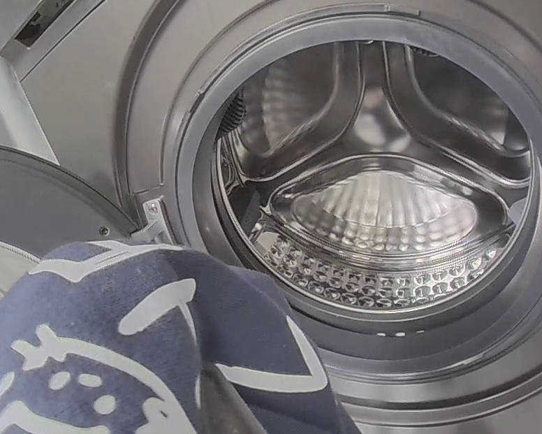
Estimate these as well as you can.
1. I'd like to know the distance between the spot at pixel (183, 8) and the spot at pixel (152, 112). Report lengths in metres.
Around 0.098 m, point to point.
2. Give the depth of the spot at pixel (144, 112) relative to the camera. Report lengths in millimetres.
Maybe 305 mm.
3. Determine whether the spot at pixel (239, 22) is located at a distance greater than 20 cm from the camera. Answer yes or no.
yes
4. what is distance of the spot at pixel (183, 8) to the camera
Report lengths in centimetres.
It's about 24.3 cm away.
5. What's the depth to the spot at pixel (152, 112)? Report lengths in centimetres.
About 30.3 cm.
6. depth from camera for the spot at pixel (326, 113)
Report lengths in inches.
It's 21.0 in away.
